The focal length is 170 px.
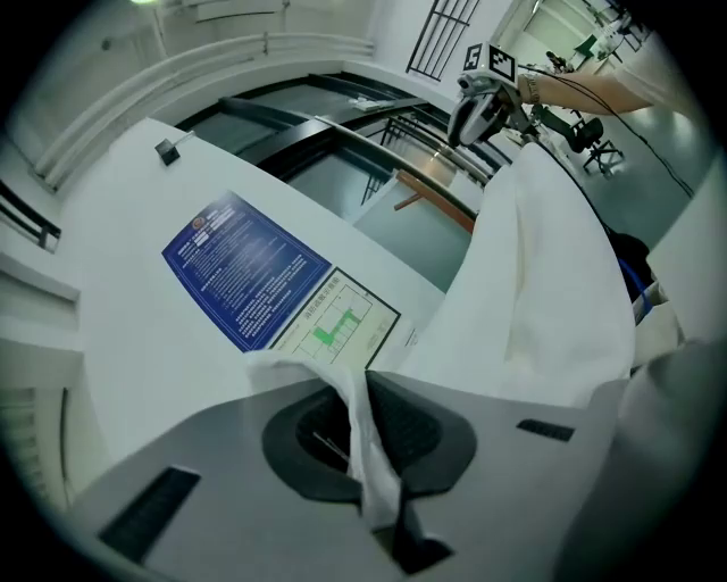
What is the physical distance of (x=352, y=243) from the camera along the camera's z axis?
48.4 centimetres

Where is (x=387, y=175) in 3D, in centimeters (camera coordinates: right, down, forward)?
(20.9, -92.3, 125.9)

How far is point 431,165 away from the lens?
1.389m

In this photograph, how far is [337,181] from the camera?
1.132 meters

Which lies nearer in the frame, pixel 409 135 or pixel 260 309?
pixel 260 309

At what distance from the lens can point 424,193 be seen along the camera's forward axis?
0.449 meters

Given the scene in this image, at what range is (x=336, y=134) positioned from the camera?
3.773 ft

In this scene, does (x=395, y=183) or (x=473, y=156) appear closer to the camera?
(x=395, y=183)

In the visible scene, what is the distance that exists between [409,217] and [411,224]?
0.058 m

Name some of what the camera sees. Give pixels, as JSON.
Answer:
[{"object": "cloth", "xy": [370, 439]}]

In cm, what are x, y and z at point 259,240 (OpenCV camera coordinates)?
(-28.0, -13.0, 42.0)

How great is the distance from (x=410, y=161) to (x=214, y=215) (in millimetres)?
1569

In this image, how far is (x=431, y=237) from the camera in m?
1.075

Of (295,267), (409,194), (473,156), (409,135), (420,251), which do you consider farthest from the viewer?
(473,156)

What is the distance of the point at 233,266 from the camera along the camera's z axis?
38.6 cm

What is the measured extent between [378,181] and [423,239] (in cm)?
60.4

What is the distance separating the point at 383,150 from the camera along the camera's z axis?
1.108 metres

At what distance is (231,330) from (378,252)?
0.438m
